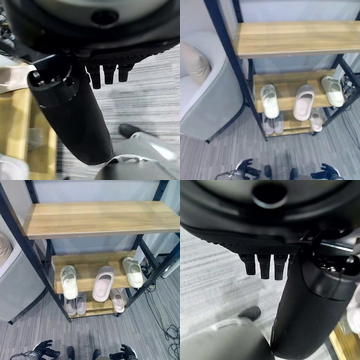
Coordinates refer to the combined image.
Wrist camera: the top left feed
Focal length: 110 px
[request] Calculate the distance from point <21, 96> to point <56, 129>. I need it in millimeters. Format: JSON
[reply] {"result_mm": 441}
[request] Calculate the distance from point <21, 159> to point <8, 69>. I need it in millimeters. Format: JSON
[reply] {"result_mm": 323}
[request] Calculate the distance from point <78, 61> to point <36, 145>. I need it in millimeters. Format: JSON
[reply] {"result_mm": 635}
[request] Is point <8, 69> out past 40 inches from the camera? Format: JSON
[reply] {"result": false}
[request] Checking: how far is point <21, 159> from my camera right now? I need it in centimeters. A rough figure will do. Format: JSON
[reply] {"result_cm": 37}
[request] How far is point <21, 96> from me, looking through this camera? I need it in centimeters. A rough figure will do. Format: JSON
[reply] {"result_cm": 44}
